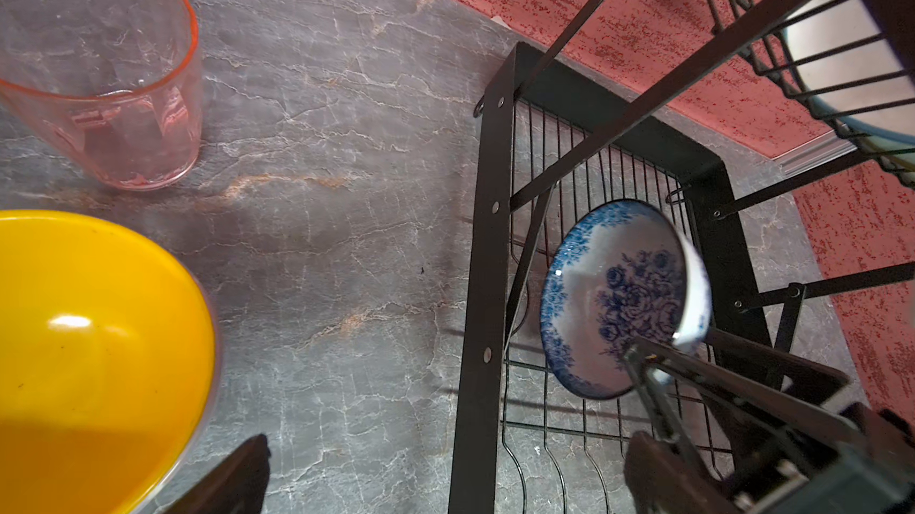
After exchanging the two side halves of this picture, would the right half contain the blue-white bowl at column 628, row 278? no
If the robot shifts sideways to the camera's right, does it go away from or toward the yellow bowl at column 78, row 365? away from
